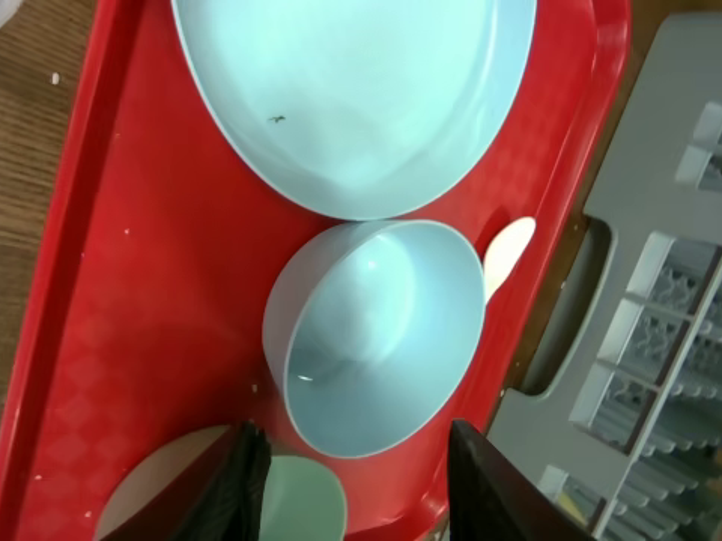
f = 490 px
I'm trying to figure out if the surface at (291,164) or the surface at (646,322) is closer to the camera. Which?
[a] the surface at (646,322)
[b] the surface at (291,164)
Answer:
[b]
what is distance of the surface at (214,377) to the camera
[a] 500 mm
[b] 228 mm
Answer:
[b]
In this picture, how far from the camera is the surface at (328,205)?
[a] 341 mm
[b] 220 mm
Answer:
[b]
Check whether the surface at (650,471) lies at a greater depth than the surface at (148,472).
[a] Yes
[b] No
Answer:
[a]
